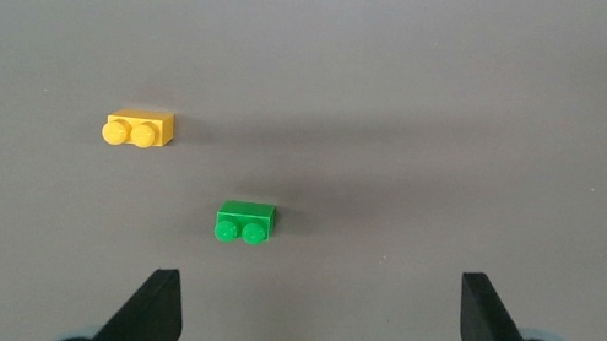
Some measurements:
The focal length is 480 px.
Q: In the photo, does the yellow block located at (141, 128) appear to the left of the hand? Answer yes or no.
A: Yes.
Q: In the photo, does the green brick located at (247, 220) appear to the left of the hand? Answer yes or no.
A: Yes.
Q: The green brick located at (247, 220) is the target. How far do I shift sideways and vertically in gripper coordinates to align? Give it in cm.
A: Left 11.6 cm and down 11.1 cm.
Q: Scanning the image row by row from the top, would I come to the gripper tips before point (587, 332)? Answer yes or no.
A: Yes.
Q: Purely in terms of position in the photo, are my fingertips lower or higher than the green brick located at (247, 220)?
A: Lower.
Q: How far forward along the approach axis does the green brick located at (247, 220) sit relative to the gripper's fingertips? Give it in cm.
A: About 38.7 cm.
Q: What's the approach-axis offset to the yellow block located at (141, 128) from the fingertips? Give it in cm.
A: About 36.5 cm.
